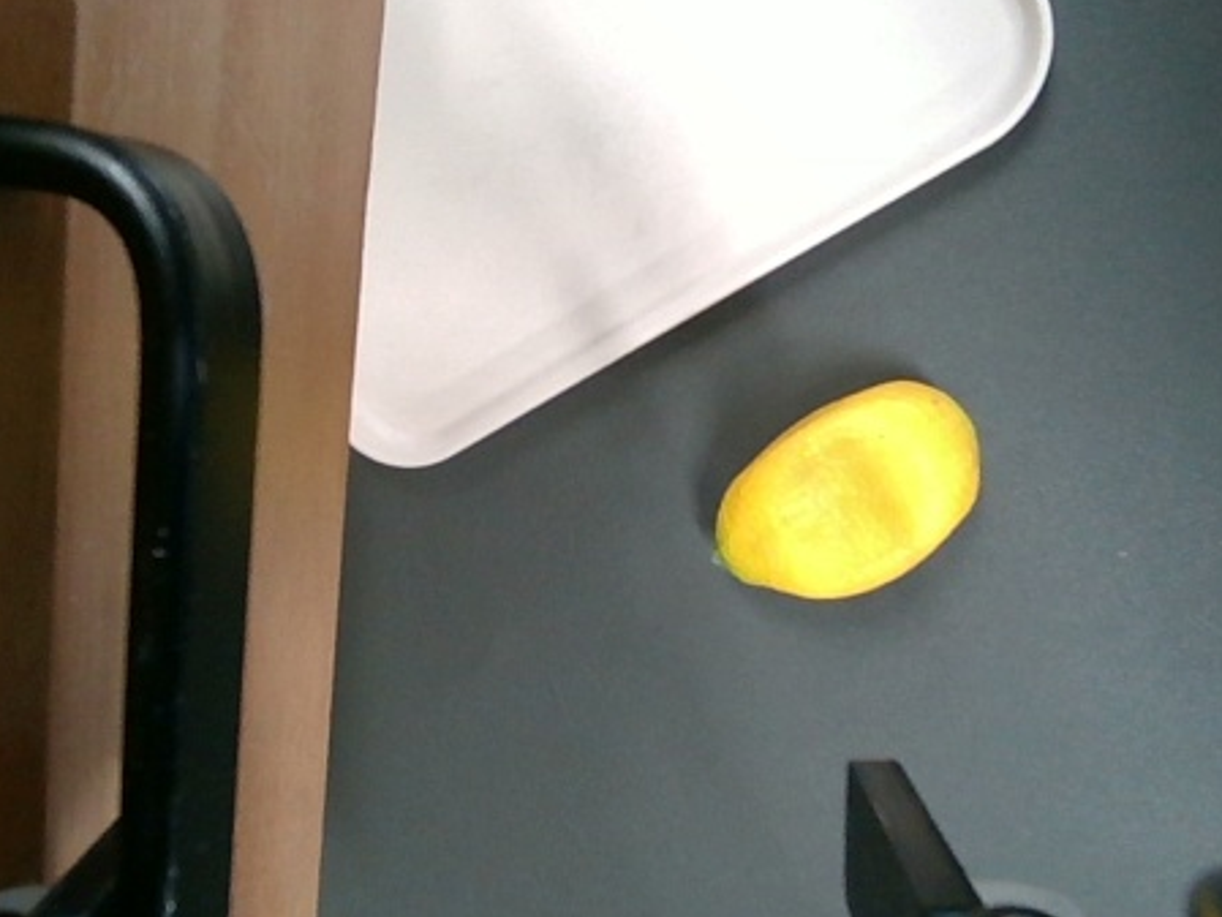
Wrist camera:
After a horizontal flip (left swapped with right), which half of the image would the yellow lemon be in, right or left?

left

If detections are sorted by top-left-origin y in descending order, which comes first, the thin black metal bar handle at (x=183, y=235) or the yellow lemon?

the yellow lemon

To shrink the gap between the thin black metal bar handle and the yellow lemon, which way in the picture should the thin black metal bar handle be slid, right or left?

right

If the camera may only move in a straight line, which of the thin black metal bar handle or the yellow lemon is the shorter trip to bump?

the thin black metal bar handle

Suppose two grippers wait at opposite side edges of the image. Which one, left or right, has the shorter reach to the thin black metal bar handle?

left

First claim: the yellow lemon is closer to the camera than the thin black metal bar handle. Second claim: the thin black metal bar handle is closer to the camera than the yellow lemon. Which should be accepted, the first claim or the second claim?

the second claim

